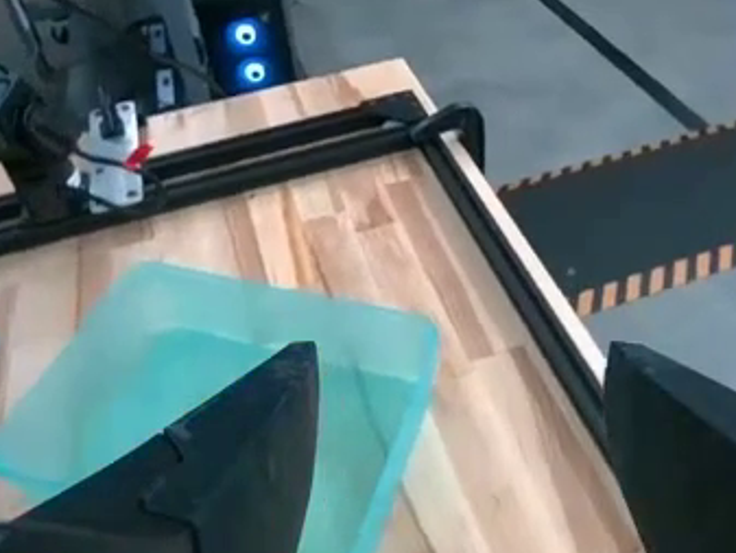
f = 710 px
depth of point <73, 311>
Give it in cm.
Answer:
approx. 63.3 centimeters
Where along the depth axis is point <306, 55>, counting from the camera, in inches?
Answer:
approx. 112.5 inches
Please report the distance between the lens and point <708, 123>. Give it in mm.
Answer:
approx. 2199 millimeters
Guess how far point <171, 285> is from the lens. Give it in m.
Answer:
approx. 0.570 meters
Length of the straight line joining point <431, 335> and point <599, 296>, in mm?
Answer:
approx. 1338 millimeters
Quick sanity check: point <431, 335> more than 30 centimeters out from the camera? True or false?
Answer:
true
